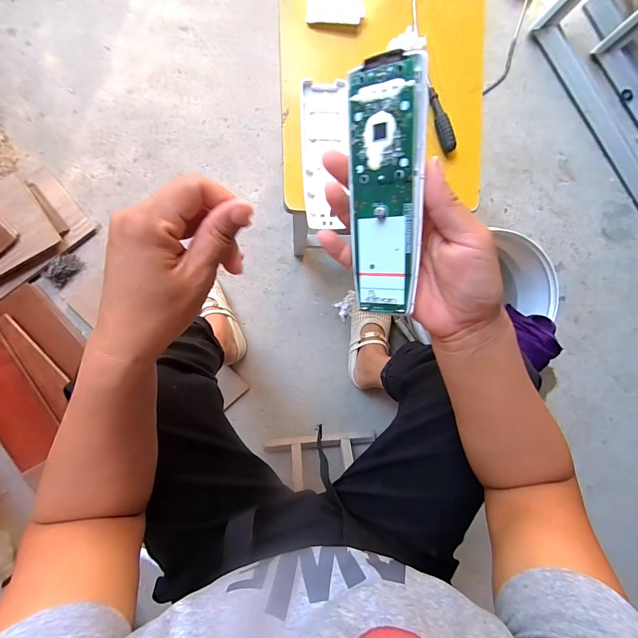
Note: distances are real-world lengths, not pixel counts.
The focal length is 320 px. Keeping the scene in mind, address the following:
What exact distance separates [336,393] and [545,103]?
90.2 centimetres

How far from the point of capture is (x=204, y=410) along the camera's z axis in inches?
15.87

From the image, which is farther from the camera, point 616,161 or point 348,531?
point 616,161

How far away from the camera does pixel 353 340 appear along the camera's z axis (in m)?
0.792

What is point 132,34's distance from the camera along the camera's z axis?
0.767 metres

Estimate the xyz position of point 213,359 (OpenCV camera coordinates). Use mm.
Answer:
(-174, 70, 528)

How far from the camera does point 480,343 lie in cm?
24.4

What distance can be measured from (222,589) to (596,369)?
3.526ft

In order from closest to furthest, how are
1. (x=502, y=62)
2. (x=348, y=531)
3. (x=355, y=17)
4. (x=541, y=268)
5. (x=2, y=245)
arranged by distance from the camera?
(x=355, y=17) → (x=348, y=531) → (x=541, y=268) → (x=2, y=245) → (x=502, y=62)

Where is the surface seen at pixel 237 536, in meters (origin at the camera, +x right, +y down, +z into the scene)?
(-0.093, 0.247, 0.347)

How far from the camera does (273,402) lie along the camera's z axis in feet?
2.700

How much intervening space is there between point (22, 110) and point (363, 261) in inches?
37.96

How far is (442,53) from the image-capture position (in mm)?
379

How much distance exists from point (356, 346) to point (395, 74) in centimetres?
61.9

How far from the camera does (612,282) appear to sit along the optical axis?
2.805 ft

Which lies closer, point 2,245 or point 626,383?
point 2,245

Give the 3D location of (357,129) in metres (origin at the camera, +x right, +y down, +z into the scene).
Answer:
(0.025, -0.122, 0.214)

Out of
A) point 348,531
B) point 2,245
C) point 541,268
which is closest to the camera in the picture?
point 348,531

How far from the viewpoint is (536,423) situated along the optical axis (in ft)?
0.919

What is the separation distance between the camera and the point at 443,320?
240mm

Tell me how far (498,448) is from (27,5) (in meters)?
1.221

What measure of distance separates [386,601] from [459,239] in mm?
249

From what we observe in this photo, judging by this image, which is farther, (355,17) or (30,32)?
(30,32)
